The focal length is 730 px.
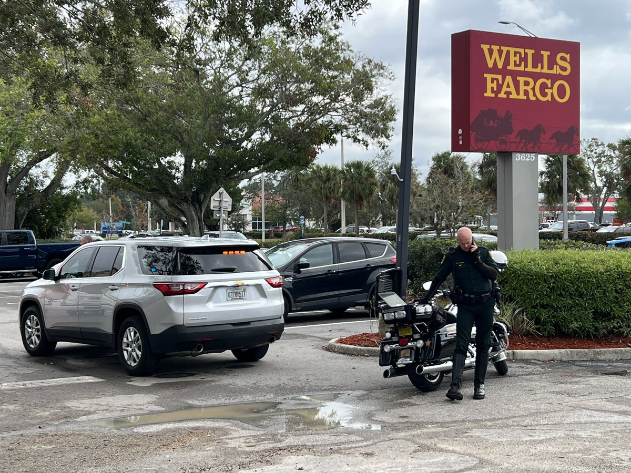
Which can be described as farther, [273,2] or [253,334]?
[273,2]

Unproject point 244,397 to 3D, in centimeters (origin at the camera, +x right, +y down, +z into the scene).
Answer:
(-77, 174, 789)

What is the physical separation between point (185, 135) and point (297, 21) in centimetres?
2038

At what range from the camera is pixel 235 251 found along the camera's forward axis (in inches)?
369

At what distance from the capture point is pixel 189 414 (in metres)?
7.12

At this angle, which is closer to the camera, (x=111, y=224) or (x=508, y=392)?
(x=508, y=392)

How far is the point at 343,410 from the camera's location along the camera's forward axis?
23.6ft

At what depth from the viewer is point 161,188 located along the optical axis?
1307 inches

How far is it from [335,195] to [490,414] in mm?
47964

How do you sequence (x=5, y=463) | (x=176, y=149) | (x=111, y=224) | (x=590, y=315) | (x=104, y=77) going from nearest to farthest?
(x=5, y=463)
(x=590, y=315)
(x=104, y=77)
(x=176, y=149)
(x=111, y=224)

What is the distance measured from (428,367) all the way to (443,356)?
250 millimetres

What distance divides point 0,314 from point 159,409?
36.5 feet

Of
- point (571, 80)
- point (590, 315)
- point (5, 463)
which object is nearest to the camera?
point (5, 463)

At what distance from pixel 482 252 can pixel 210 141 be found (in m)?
24.7

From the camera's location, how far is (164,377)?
29.7ft

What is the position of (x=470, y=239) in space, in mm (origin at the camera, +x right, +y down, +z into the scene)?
(1639, 36, 7688)

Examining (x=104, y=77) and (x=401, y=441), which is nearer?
(x=401, y=441)

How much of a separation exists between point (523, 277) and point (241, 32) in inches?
230

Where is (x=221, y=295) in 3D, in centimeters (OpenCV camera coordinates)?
(-115, 72, 895)

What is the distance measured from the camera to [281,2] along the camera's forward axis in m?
11.2

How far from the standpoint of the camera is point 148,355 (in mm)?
8844

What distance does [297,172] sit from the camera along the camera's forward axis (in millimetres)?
41344

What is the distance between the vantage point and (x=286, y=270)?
46.8ft
